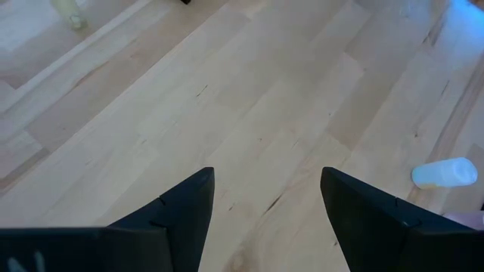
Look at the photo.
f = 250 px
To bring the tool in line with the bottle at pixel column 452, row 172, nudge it right.
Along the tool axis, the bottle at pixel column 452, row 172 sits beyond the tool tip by 15.2 centimeters.
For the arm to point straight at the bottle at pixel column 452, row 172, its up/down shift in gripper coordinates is 7.7 centimeters down.
